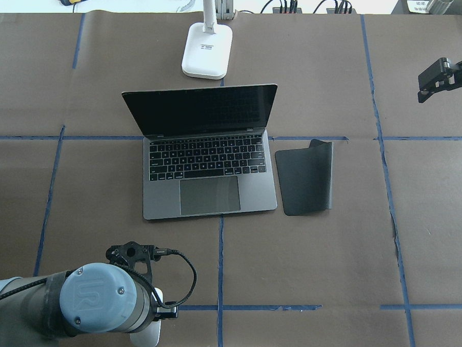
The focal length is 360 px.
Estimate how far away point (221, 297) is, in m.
0.765
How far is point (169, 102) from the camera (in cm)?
90.0
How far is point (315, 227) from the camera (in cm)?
82.0
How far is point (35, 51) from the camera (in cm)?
98.5
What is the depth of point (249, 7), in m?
1.190
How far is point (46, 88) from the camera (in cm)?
94.2
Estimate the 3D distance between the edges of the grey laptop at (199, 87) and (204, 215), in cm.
33.6
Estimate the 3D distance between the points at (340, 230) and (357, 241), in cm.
4.3
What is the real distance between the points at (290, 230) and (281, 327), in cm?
20.7
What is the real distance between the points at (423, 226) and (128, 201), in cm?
68.2
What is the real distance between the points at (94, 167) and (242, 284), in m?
0.445
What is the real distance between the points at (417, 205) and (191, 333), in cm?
58.7
